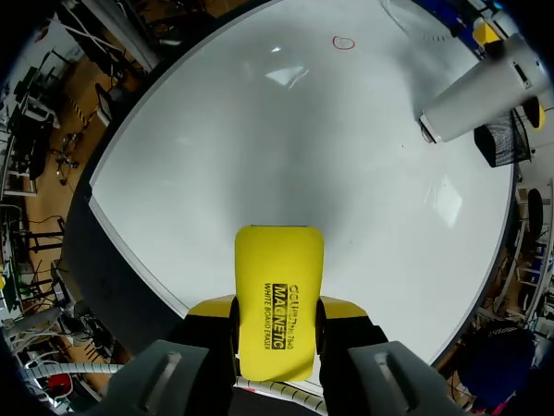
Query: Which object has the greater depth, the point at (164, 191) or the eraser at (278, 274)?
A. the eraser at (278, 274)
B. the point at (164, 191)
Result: B
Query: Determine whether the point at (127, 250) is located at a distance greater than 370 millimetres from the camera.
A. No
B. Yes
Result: A
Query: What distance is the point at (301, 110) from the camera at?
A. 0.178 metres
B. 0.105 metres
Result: A
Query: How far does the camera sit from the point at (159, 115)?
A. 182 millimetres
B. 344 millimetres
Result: A
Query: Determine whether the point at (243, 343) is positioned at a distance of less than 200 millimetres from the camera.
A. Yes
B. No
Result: A
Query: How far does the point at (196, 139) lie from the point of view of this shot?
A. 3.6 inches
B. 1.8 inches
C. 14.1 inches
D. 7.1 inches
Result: D
